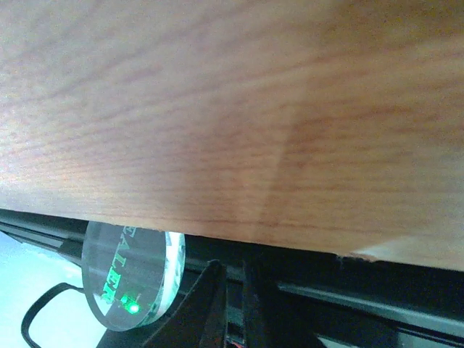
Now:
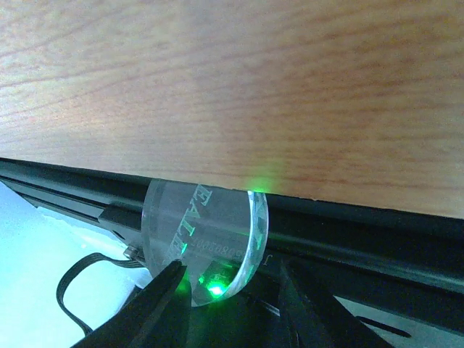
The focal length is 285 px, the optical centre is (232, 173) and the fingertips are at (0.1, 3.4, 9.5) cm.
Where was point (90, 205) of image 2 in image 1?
[55, 239]
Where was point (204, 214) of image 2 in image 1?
[132, 245]
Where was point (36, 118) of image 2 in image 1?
out of view
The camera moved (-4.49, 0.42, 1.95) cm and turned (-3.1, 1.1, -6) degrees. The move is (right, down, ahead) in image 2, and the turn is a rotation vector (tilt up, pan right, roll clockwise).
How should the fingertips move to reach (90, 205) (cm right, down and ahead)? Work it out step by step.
Match in image 1: (55, 239)
Lens distortion: small
Without the rotation = (55, 239) rotated by (3.1, -1.1, 6) degrees = (44, 205)
Parallax in x = 44 - 90 = -46 px
Pixels from centre = 44 - 232 = -188 px
Depth = (focal length * move right - pixels from centre * move ahead) / parallax = (285 * (-4.49) - (-188) * 1.95) / (-46) = (-1279.65 - (-366.6)) / (-46) = -913.05 / (-46) = 19.8 cm
Right of the camera = (x - centre x) * depth / focal length = (90 - 232) * 19.8 / 285 = -9.9 cm
Down from the camera = (y - centre y) * depth / focal length = (205 - 173) * 19.8 / 285 = 2.2 cm
From the fingertips = (right, down, depth) - fingertips = (-9.9, 2.2, 19.8) - (0.1, 3.4, 9.5) = (-10.0, -1.2, 10.3) cm
Between the fingers? no
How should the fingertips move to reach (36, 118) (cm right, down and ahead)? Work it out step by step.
Match in image 1: out of view, so can't triangulate
Estimated depth ≈ 10.7 cm
Right of the camera = (x - centre x) * depth / focal length = (36 - 232) * 10.7 / 285 = -7.4 cm
Down from the camera = (y - centre y) * depth / focal length = (118 - 173) * 10.7 / 285 = -2.1 cm
From the fingertips = (right, down, depth) - fingertips = (-7.4, -2.1, 10.7) - (0.1, 3.4, 9.5) = (-7.5, -5.5, 1.2) cm
Between the fingers? no
